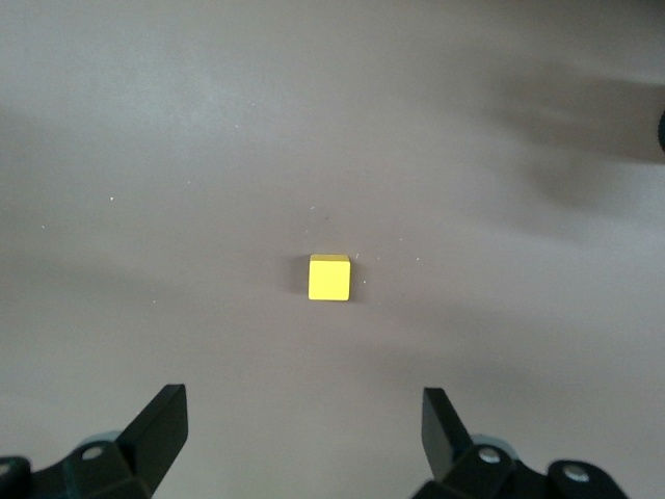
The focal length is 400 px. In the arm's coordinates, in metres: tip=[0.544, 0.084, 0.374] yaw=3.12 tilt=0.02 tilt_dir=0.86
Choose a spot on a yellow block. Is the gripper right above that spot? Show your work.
Yellow block: pixel (328, 269)
Spot straight below the gripper: (326, 265)
Gap right in the image ≈ 0.003 m
Gap up in the image ≈ -0.006 m
Image right, in the arm's axes = (cos(yaw), sin(yaw)) = (cos(3.12), sin(3.12)) = (-1.000, 0.022)
Image up, in the arm's axes = (-sin(yaw), cos(yaw)) = (-0.022, -1.000)
Move = gap right × image right + gap up × image up = 0.003 × (-1.000, 0.022) + (-0.006) × (-0.022, -1.000) = (-0.003, 0.006) m
New position = tip + move = (0.544, 0.084) + (-0.003, 0.006) = (0.541, 0.090) m
Distance to move = √((-0.003)² + 0.006²) = 0.007 m
Lined up (within 0.02 m)? 0.007 < 0.02, so yes
